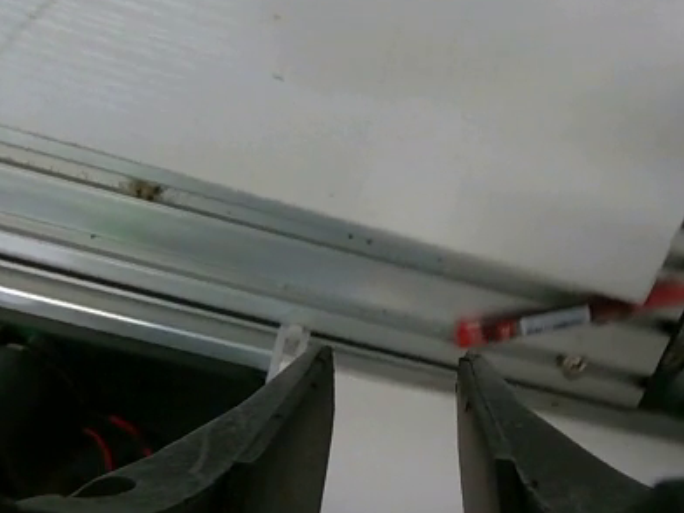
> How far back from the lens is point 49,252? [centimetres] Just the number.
29.8
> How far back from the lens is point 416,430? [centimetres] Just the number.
29.2
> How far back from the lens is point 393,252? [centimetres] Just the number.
28.0
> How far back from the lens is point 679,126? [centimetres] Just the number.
24.1
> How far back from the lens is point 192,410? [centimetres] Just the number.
29.9
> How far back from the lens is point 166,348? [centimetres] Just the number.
29.7
